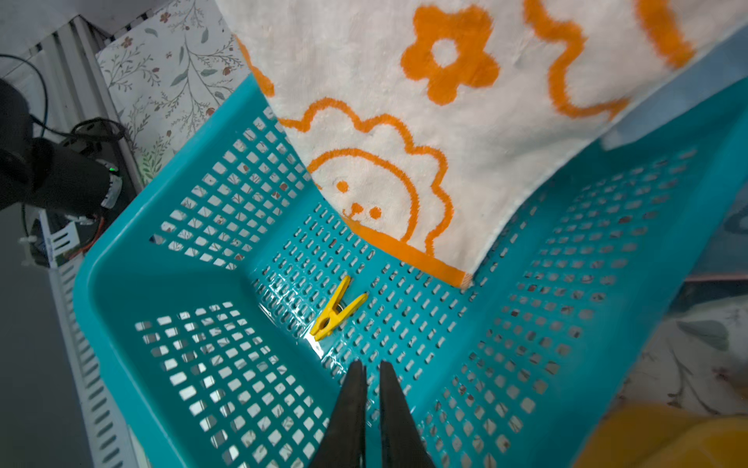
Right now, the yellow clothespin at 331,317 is 5.4 in from the gripper tips.
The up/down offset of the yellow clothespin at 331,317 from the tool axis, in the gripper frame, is 3.1 in down.
